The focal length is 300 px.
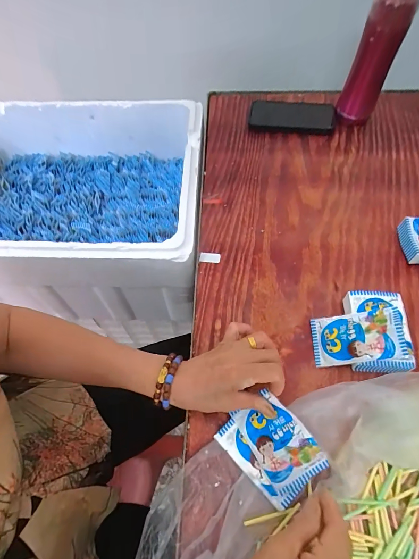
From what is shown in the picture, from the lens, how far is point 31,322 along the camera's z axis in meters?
0.32

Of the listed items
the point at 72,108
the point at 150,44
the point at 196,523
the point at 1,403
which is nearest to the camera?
the point at 1,403

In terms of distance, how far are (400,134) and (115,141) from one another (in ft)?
2.00

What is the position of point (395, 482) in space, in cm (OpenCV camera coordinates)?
(20.5, 22.5, 30.3)

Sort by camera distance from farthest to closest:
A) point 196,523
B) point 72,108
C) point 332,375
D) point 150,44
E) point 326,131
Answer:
point 72,108, point 326,131, point 150,44, point 332,375, point 196,523

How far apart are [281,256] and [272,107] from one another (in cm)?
37.6

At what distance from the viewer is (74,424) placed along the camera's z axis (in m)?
0.40

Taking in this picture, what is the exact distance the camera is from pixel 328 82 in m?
0.80

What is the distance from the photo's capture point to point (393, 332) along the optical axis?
0.35 m

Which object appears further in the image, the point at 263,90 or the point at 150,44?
the point at 263,90

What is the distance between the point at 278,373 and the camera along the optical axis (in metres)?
0.31

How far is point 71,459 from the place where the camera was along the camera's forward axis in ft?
1.15

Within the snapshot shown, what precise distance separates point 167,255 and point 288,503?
0.36 m

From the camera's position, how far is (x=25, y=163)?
76.7 cm

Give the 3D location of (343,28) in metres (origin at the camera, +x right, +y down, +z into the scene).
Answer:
(0.259, -0.475, 0.646)

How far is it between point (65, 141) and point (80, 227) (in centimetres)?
25.4

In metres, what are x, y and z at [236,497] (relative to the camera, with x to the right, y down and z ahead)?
(0.030, 0.242, 0.301)

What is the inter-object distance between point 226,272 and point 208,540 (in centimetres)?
33.7

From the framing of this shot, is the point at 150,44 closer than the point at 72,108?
Yes

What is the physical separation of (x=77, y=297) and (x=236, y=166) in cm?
39.1

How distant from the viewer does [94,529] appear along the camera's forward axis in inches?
14.14

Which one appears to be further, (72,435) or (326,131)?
(326,131)

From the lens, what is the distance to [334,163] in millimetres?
588
